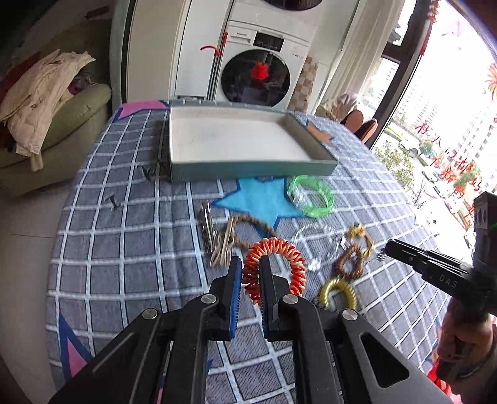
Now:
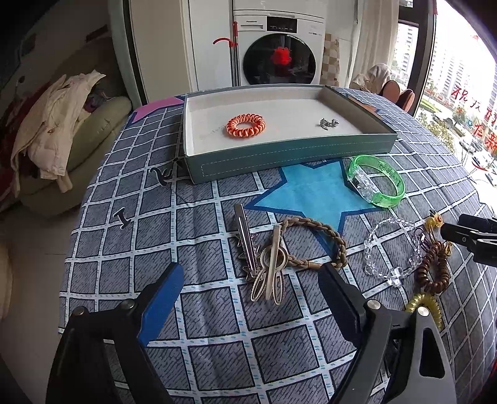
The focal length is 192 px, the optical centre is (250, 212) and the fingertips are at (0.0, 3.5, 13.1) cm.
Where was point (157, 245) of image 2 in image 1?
[143, 224]
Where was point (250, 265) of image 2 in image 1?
[210, 243]
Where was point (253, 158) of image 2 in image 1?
[218, 169]
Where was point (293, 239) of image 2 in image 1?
[241, 229]
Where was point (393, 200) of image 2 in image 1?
[322, 212]
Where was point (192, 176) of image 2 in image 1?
[172, 177]
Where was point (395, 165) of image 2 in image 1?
[332, 186]
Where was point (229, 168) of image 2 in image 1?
[200, 174]
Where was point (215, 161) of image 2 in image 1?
[190, 168]
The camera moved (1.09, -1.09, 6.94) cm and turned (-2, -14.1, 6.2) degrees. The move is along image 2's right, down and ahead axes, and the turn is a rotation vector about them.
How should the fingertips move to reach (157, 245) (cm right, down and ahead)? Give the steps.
Same point in image 1: (143, 224)
Lens distortion: too large to triangulate
Estimated depth ~ 14.9 cm
Right of the camera ~ -8.0 cm
Down from the camera ~ 2.8 cm
Offset = (right, down, depth) - fingertips = (-8.0, 2.8, 14.9) - (0.0, 3.5, 13.1) = (-8.0, -0.7, 1.8) cm
Between the fingers? no
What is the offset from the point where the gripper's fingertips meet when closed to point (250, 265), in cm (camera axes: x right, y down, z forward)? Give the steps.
Same point in image 1: (210, 243)
Lens distortion: small
With the camera's turn undone = (210, 243) rotated by (2, 14.1, -6.2) degrees = (261, 237)
Parallax in y = 237 - 265 = -28 px
Pixels from centre = 237 - 212 = 25 px
Depth = (focal length * move down - pixels from centre * move ahead) / parallax = (192 * (-1.09) - 25 * 6.94) / (-28) = (-209.28 - 173.5) / (-28) = -382.78 / (-28) = 13.7 cm
Right of the camera = (x - centre x) * depth / focal length = (250 - 250) * 13.7 / 192 = 0.0 cm
Down from the camera = (y - centre y) * depth / focal length = (265 - 212) * 13.7 / 192 = 3.8 cm
Offset = (right, down, depth) - fingertips = (0.0, 3.8, 13.7) - (0.0, 3.5, 13.1) = (0.0, 0.3, 0.6) cm
Between the fingers? maybe
